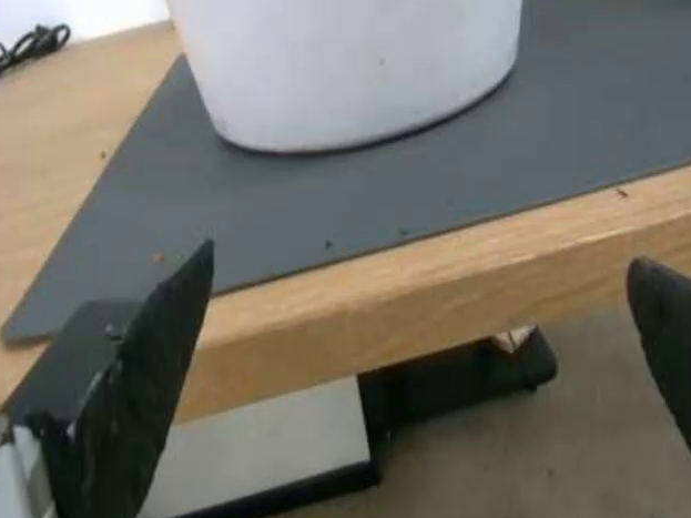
**What's the depth to point (x=253, y=207)?**
25 centimeters

**what's the real distance point (x=247, y=474) to point (x=448, y=211)**
99 centimeters

**Say how far point (x=656, y=132) is from point (x=222, y=477).**
104 centimeters

**How far does the camera sit from point (x=112, y=398)?**
9 centimeters

